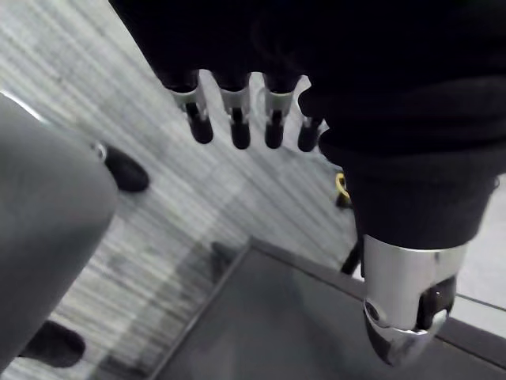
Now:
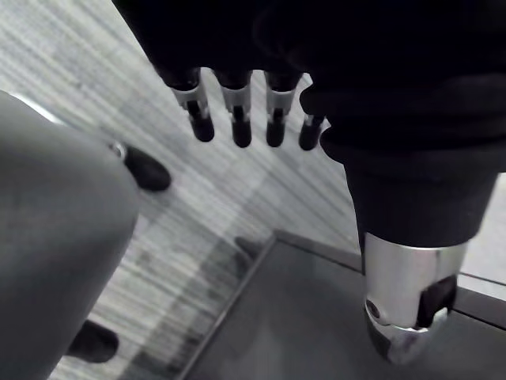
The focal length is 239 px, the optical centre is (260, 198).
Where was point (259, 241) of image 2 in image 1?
[235, 246]
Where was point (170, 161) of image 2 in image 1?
[149, 162]
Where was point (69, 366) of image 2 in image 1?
[32, 370]
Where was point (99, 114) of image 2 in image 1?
[78, 110]
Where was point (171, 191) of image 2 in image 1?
[148, 192]
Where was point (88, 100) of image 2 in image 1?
[67, 96]
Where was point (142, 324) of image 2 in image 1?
[111, 328]
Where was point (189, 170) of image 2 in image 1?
[168, 173]
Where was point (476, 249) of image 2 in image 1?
hidden
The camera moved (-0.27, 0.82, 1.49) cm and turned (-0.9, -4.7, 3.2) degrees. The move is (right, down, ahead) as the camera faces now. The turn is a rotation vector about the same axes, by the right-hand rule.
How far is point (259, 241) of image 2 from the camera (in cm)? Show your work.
Same point in image 1: (235, 246)
Lens distortion: small
With the camera's turn undone = (235, 246) rotated by (0.9, 4.7, -3.2) degrees = (257, 243)
Parallax in x = 257 - 259 = -2 px, too small to triangulate
Estimated depth: about 67.0 cm
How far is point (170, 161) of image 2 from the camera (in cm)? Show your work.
Same point in image 1: (149, 162)
Lens distortion: small
With the camera's turn undone = (149, 162) rotated by (0.9, 4.7, -3.2) degrees = (170, 165)
Parallax in y = 165 - 161 = 4 px, too small to triangulate
Estimated depth: about 56.8 cm
